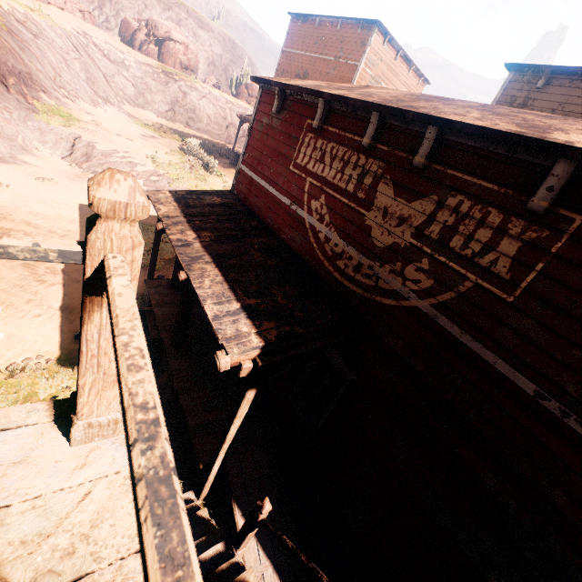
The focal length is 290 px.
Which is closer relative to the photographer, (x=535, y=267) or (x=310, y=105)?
(x=535, y=267)

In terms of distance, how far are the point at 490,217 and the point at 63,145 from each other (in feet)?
74.4

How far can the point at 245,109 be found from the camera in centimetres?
4138

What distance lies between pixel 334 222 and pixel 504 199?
265 cm

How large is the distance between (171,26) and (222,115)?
1839 centimetres

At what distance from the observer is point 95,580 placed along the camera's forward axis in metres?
0.97

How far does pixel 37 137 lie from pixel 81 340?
22902 millimetres

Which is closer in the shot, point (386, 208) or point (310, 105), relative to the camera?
point (386, 208)

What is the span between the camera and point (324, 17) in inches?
768

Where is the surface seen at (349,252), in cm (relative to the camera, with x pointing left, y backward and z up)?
(-102, -505, 67)

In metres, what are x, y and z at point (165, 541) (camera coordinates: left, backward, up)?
(0.17, -0.39, -0.34)

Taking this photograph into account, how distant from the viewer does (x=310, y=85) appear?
19.8ft

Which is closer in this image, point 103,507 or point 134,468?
point 134,468

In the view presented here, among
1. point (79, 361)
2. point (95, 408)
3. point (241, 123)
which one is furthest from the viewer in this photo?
point (241, 123)

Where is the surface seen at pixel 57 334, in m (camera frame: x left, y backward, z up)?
(5.91, -7.38, -1.09)

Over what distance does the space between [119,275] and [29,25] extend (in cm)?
3140

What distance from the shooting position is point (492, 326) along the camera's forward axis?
3.36m

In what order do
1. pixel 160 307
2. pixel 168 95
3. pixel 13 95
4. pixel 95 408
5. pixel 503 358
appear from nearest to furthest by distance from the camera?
1. pixel 95 408
2. pixel 503 358
3. pixel 160 307
4. pixel 13 95
5. pixel 168 95

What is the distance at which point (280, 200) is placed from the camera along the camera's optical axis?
674cm

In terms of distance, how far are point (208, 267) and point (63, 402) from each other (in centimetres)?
389

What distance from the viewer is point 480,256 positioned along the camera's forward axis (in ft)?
11.4

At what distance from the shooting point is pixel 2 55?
16719 millimetres

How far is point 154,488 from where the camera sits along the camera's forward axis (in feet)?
1.44
